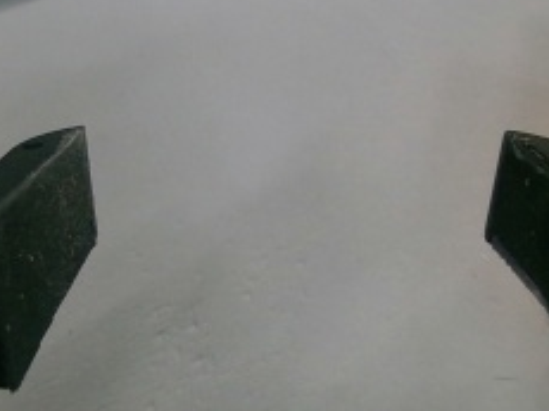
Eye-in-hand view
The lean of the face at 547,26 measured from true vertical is 90°.
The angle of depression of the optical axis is 62°.
